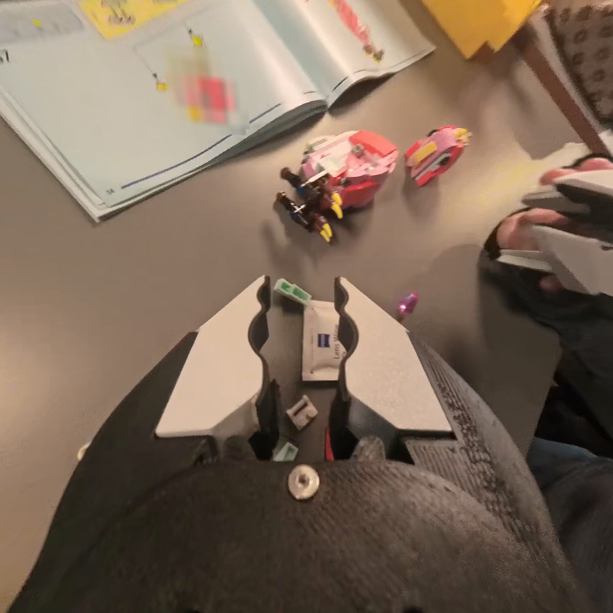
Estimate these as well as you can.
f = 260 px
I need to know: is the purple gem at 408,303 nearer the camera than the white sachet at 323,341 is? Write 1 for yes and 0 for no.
0
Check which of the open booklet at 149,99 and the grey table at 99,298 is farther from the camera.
the open booklet
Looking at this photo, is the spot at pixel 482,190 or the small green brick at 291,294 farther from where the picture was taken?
the spot at pixel 482,190
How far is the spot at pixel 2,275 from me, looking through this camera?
126 mm
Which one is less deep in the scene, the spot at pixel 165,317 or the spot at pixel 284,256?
the spot at pixel 165,317
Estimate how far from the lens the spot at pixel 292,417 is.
161 mm
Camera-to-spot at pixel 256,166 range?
187 mm
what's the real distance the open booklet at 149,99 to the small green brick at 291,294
154 mm
